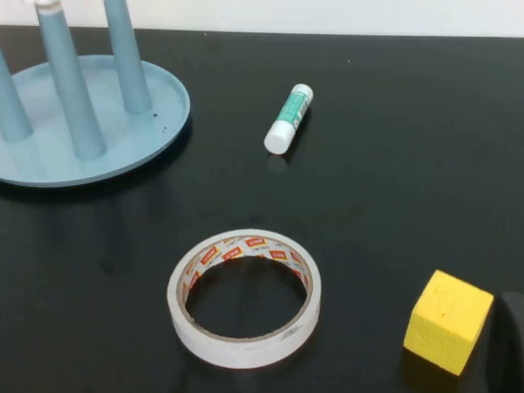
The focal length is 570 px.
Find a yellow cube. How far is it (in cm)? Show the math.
Position in the image: (447, 322)
Edge pixels: (427, 361), (465, 282)
Size in pixels = √((465 − 427)² + (361 − 282)²) = 88 px
Real size ≈ 5.0 cm
Distance = focal length × real size / size in pixels = 570 × 5.0 / 88 = 32.4 cm
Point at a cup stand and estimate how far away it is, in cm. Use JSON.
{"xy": [88, 144], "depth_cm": 46.4}
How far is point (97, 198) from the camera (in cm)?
43.0
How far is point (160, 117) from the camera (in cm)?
50.8
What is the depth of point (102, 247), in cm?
39.4
